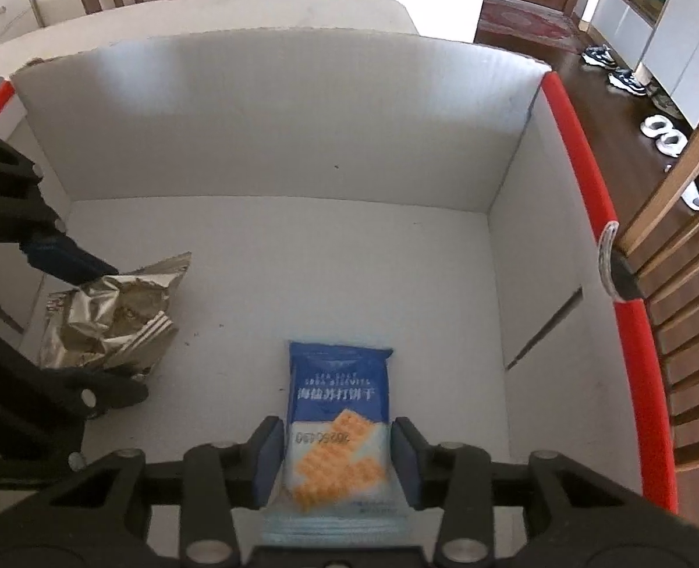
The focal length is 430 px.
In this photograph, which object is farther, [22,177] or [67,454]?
[22,177]

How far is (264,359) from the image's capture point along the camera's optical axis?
0.666 feet

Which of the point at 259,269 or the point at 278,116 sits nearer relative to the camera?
the point at 278,116

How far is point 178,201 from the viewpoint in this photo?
250mm

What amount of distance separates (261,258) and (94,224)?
11.6 centimetres

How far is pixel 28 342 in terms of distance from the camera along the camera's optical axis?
19.6 centimetres

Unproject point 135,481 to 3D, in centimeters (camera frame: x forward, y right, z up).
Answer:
(7.0, -4.1, -3.7)

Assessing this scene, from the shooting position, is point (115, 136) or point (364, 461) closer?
point (364, 461)

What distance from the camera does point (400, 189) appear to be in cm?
24.4

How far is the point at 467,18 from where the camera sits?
1.037 metres

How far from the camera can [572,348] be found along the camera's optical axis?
0.452 feet

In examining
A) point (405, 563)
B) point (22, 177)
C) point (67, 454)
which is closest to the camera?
point (405, 563)

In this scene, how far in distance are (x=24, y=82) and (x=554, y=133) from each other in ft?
0.861

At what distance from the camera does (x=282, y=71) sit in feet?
0.599

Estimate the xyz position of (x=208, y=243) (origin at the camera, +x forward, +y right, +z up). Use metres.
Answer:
(0.236, -0.079, 0.024)

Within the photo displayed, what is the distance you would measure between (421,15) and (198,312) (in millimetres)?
1165

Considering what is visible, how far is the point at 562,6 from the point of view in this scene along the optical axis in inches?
88.09

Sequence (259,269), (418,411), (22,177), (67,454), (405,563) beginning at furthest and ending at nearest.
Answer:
(259,269)
(418,411)
(22,177)
(67,454)
(405,563)

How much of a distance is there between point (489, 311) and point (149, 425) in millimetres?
181

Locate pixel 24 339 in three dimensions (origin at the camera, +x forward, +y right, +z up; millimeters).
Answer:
(196, -186, -27)

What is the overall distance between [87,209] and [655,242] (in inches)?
65.10

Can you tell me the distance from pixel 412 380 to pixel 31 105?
0.840 ft

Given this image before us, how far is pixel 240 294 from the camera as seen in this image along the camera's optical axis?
220mm
